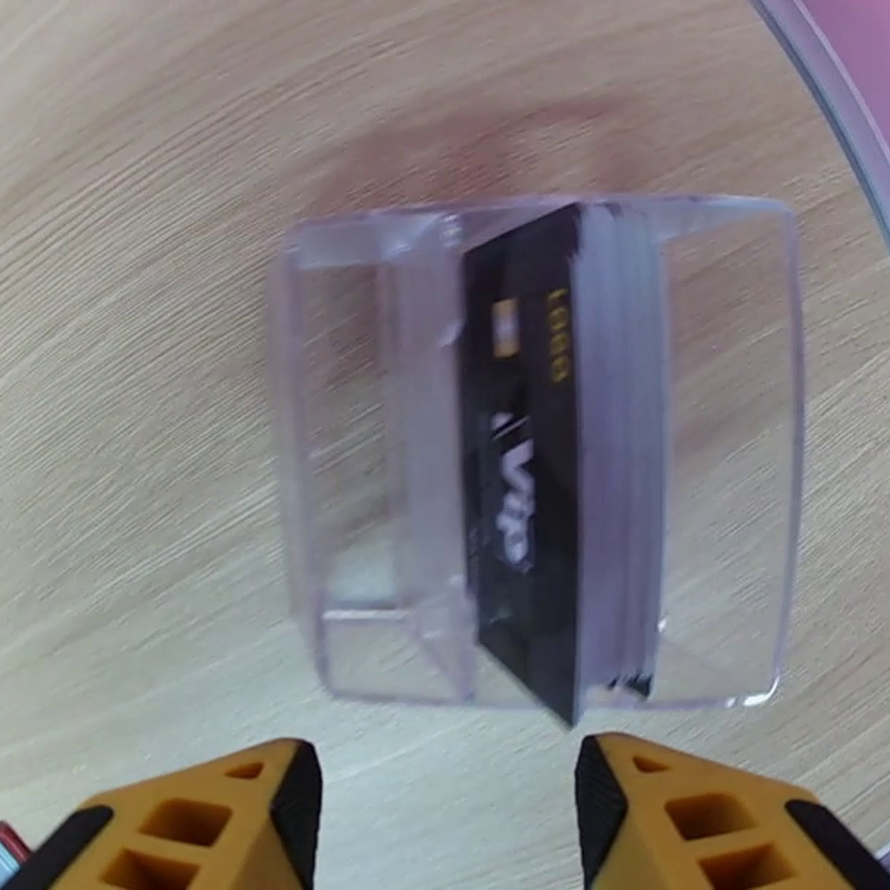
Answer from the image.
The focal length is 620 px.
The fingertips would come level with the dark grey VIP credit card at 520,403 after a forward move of 4.6 centimeters.
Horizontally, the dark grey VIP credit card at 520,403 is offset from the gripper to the right.
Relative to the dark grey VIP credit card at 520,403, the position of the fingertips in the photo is lower.
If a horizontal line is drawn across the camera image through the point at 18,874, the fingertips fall above it.
